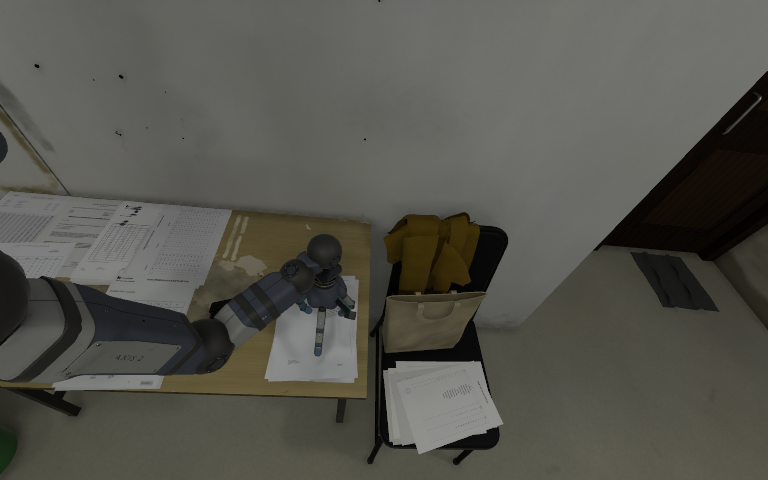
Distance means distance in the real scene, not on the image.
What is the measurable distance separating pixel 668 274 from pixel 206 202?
276.5 cm

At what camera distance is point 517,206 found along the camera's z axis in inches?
43.89

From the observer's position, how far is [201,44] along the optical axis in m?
0.734

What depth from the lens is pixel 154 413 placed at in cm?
135.2

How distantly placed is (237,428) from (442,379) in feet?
2.867

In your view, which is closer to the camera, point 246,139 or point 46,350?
point 46,350

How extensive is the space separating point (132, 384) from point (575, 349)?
1.919 meters

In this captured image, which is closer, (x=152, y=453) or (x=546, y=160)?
(x=546, y=160)

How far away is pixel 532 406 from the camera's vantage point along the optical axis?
1567 mm

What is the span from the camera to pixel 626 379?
1717 millimetres

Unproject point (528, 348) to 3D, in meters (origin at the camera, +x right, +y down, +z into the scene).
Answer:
(0.760, 0.571, 1.757)

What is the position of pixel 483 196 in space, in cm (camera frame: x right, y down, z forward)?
(32.2, -14.1, 108.0)

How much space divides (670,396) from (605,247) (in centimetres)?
98.8

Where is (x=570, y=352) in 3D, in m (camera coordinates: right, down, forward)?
(0.991, 0.598, 1.774)

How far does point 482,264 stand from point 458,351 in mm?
341

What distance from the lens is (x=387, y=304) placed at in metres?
0.980

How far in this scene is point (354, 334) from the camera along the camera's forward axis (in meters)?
0.886

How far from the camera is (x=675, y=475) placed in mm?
1457

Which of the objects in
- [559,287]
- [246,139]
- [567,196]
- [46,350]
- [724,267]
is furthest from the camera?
[724,267]

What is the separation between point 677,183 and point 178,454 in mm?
2802

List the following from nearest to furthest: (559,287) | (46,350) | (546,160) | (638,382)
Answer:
(46,350), (546,160), (638,382), (559,287)

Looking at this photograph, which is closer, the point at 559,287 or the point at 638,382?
the point at 638,382

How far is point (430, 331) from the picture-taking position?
1102mm
